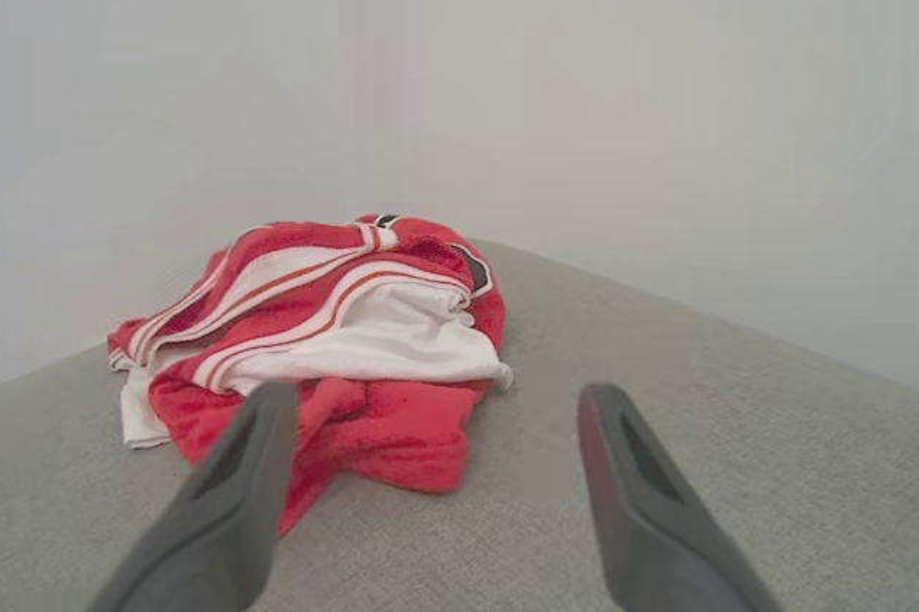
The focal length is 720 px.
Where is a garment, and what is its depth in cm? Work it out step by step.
Location: (350, 310)
Edge pixels: (121, 415), (502, 322)
Size in pixels = sqrt((502 - 121)**2 + (415 - 322)**2) = 392 px
Physical size ~ 20.2 cm
Depth = focal length * physical size / size in pixels = 720 * 20.2 / 392 = 37.1 cm
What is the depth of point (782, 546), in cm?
25.6
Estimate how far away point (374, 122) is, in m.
0.93
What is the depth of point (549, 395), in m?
0.35
